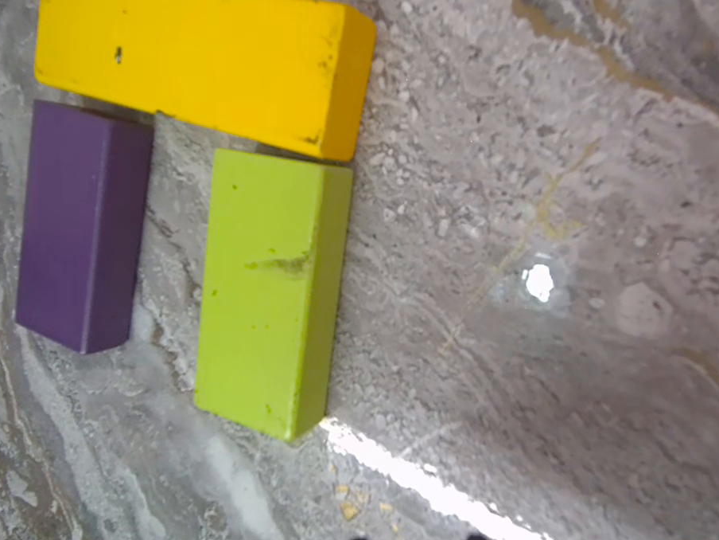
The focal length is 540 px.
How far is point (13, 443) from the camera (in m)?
0.185
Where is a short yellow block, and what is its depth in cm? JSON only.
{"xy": [248, 63], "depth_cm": 11.8}
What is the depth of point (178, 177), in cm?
14.8
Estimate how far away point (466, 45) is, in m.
0.116
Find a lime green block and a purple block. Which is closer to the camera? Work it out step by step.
Lime green block: pixel (280, 202), depth ≈ 11.9 cm
Purple block: pixel (89, 152), depth ≈ 13.9 cm
Comparison: 11.9 < 13.9
Closer to the camera: lime green block
